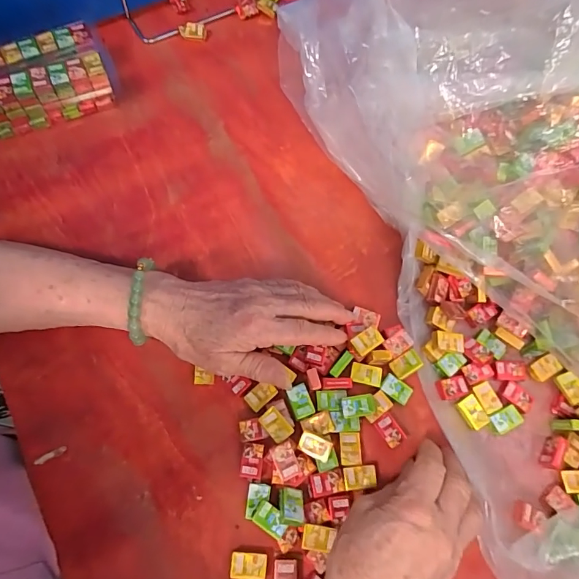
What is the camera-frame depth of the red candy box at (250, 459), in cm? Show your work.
Opposite edges: (253, 443), (250, 480)
True span across the view ≈ 3.0 cm
Span in pixels = √((253 − 250)² + (480 − 443)²) = 37 px
Focal length ≈ 420 px
Depth = focal length × true span ÷ span in pixels = 420 × 3.0 ÷ 37 = 34.1 cm
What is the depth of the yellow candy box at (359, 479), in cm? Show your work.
Opposite edges: (343, 478), (377, 478)
True span across the view ≈ 2.7 cm
Span in pixels = 377 − 343 = 34 px
Depth = focal length × true span ÷ span in pixels = 420 × 2.7 ÷ 34 = 33.4 cm
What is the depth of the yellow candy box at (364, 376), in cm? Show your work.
Opposite edges: (350, 371), (382, 378)
True span across the view ≈ 2.7 cm
Span in pixels = √((382 − 350)² + (378 − 371)²) = 33 px
Depth = focal length × true span ÷ span in pixels = 420 × 2.7 ÷ 33 = 34.4 cm
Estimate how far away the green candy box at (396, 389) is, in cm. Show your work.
Opposite edges: (382, 380), (409, 398)
True span across the view ≈ 2.7 cm
Span in pixels = √((409 − 382)² + (398 − 380)²) = 32 px
Depth = focal length × true span ÷ span in pixels = 420 × 2.7 ÷ 32 = 35.4 cm
